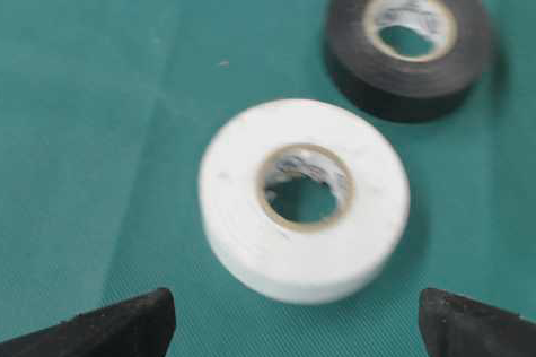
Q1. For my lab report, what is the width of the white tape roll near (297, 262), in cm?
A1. The white tape roll near (297, 262): about 7.5cm.

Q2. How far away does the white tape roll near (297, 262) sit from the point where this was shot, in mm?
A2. About 255mm from the camera.

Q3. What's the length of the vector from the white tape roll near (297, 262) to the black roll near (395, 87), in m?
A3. 0.086m or so.

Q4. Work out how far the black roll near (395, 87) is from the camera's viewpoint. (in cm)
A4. Depth: 28.7cm.

